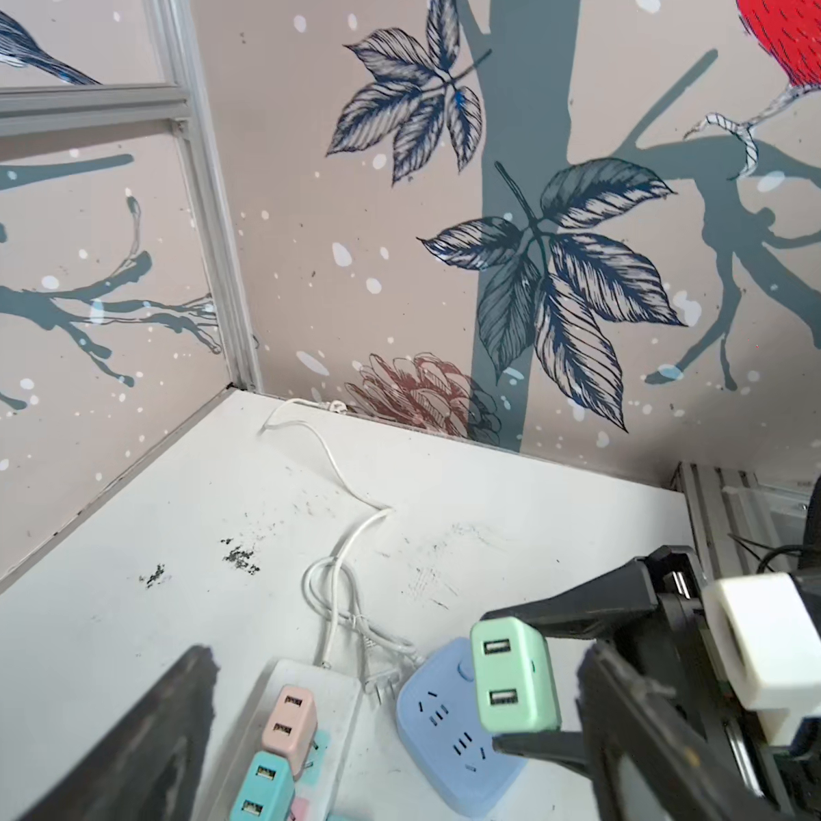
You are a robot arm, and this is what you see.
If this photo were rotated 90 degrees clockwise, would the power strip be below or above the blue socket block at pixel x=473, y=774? above
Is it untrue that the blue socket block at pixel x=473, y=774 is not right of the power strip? yes
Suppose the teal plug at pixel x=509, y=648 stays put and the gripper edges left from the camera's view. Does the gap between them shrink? no
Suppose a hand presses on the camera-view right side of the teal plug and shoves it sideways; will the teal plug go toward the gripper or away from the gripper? toward the gripper
